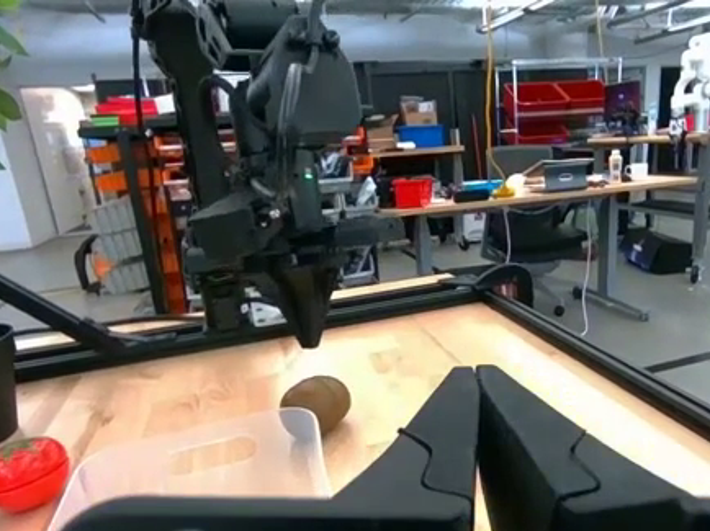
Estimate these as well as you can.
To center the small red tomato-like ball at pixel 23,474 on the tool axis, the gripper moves 12in to the left and 8in down.
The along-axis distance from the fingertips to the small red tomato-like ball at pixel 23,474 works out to 8in.
